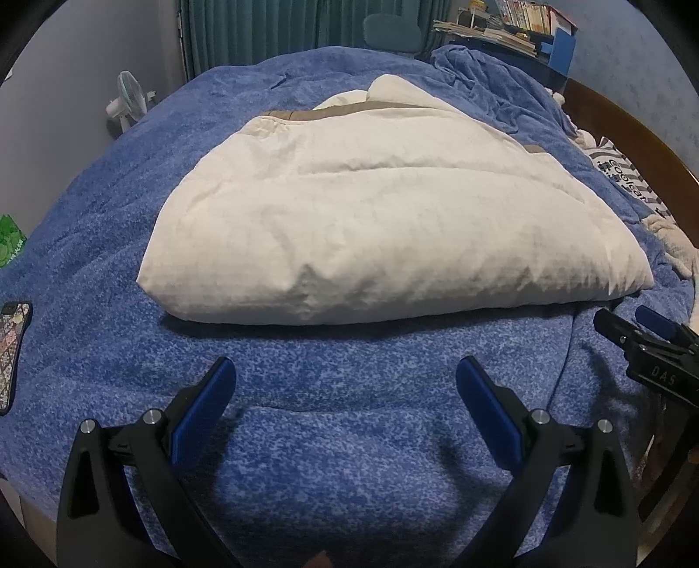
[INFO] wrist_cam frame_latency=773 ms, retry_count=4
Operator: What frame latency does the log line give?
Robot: 773 ms
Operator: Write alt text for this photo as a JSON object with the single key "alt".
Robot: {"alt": "A wide-angle view past black and blue gripper jaws of a large cream-coloured bundle of fabric on a blue bed cover"}
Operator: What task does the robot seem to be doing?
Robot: It seems to be folding or arranging bedding on a bed.
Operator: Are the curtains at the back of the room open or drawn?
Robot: Drawn
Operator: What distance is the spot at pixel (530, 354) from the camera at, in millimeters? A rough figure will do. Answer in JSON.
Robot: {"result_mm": 154}
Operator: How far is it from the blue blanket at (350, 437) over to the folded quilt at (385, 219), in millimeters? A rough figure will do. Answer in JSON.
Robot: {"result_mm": 117}
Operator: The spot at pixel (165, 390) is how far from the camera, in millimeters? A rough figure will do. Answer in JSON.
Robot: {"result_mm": 132}
